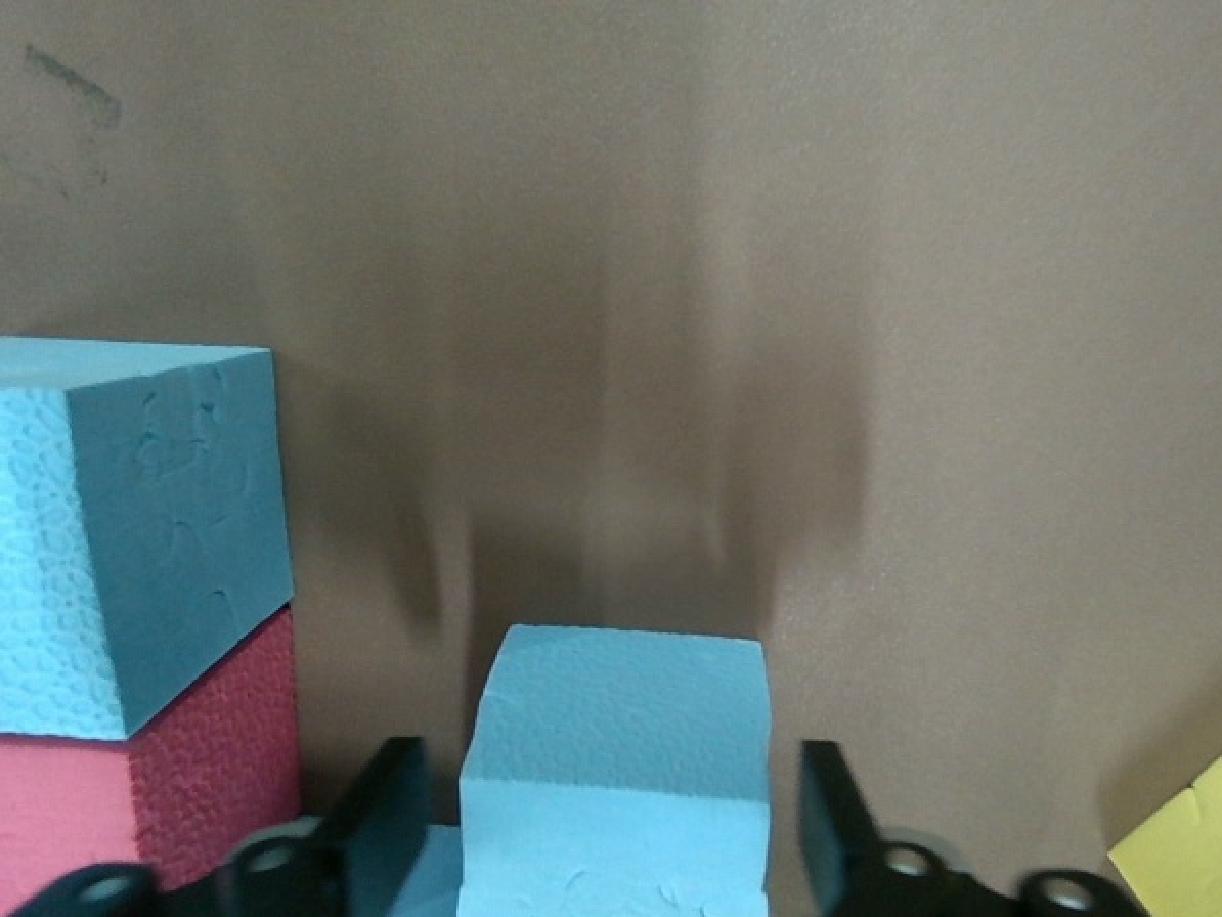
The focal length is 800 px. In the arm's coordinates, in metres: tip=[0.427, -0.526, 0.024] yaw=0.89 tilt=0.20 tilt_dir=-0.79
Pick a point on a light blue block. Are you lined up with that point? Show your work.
Light blue block: at (617, 809)
Going straight down, the gripper lands at: (611, 799)
Gap right in the image ≈ 0.003 m
Gap up in the image ≈ 0.020 m
Image right, in the arm's axes = (cos(yaw), sin(yaw)) = (cos(0.89), sin(0.89)) = (0.629, 0.777)
Image up, in the arm's axes = (-sin(yaw), cos(yaw)) = (-0.777, 0.629)
Move = gap right · image right + gap up · image up = 0.003 · (0.629, 0.777) + 0.020 · (-0.777, 0.629) = (-0.014, 0.015) m
New position = tip + move = (0.427, -0.526) + (-0.014, 0.015) = (0.413, -0.511) m
Distance to move = √((-0.014)² + 0.015²) = 0.021 m
Lined up (within 0.02 m)? 0.021 ≥ 0.02, so no
